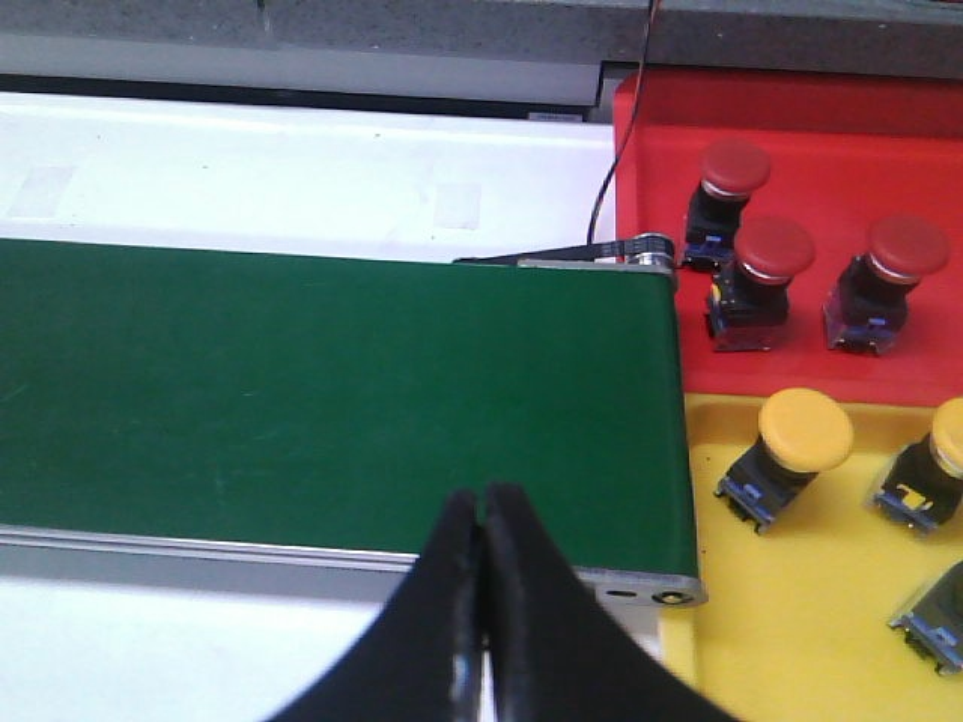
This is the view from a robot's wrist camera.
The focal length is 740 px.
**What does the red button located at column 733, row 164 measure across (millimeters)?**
Around 35 millimeters

